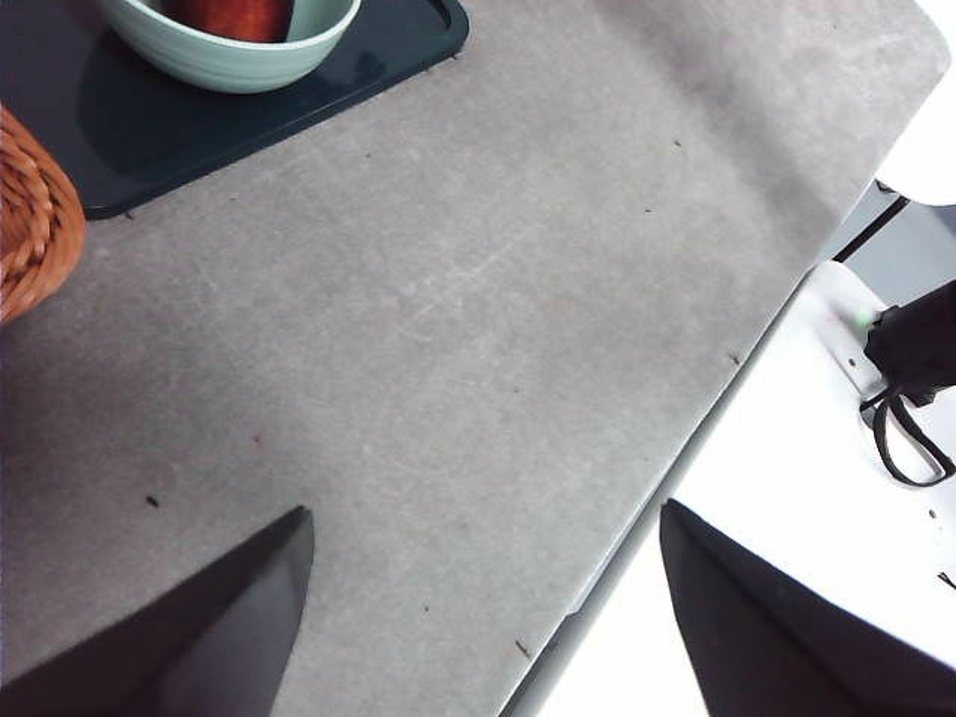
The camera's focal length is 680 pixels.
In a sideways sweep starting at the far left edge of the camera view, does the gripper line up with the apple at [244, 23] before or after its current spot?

before

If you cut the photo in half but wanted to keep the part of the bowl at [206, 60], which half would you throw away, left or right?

right

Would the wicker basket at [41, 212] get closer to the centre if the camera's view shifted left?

yes

